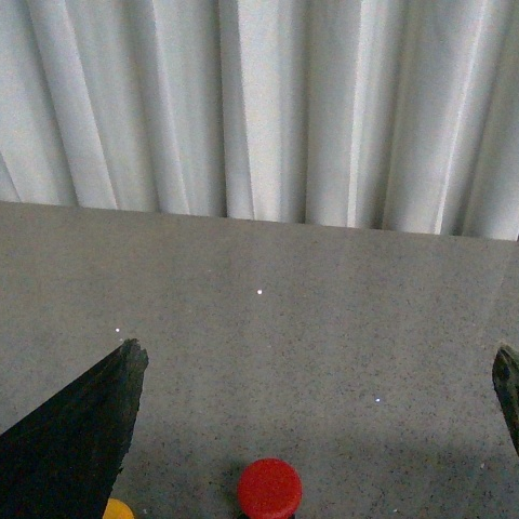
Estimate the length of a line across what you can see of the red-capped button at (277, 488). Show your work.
Actual size ≈ 3.9 cm
Edge pixels: (236, 488), (302, 488)
Apparent size = 302 - 236 = 66 px
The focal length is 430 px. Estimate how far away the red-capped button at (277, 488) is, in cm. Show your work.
Depth = focal length * actual size / apparent size = 430 * 3.9 / 66 = 25.4 cm
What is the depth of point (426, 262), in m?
0.610
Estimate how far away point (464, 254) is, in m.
0.632
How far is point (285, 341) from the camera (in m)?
0.464
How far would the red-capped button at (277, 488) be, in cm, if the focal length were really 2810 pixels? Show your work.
Depth = focal length * actual size / apparent size = 2810 * 3.9 / 66 = 166.0 cm
